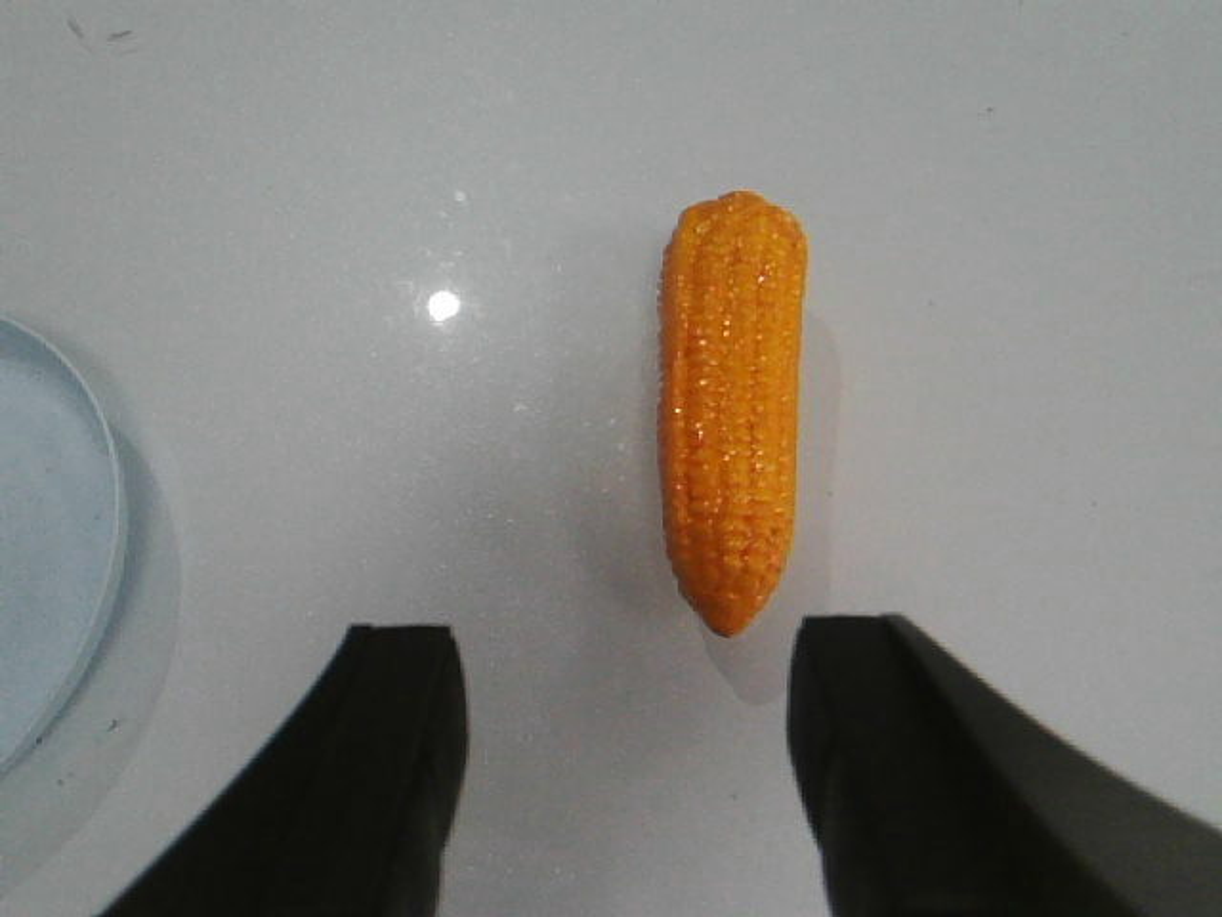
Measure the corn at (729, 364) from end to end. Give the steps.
True size ≈ 13.2 cm
Opposite edges: (716, 631), (738, 192)
Apparent size = √((738 - 716)² + (631 - 192)²) = 440 px
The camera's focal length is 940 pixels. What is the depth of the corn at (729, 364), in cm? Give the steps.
Depth = focal length × true size / apparent size = 940 × 13.2 / 440 = 28.2 cm
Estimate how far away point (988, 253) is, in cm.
32.4
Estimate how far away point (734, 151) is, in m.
0.348
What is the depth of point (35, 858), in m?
0.276
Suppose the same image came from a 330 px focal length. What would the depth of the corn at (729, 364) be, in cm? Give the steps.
Depth = focal length × true size / apparent size = 330 × 13.2 / 440 = 9.9 cm
